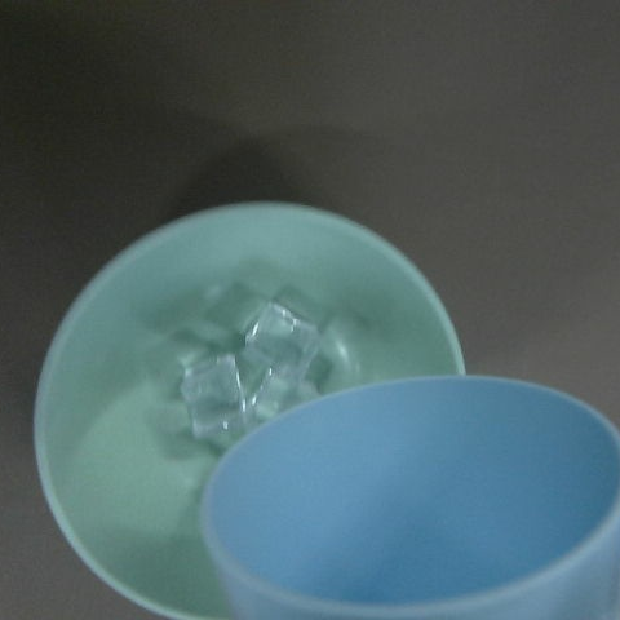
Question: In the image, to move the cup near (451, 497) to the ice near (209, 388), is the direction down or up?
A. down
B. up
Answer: B

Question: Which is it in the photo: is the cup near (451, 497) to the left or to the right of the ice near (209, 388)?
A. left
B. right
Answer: B

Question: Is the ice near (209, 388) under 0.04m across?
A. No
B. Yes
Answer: B

